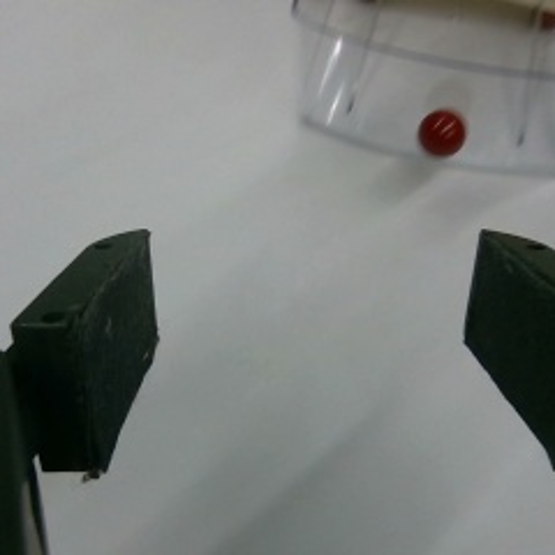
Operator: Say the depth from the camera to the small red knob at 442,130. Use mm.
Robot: 179 mm
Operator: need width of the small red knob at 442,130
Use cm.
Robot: 1.6 cm
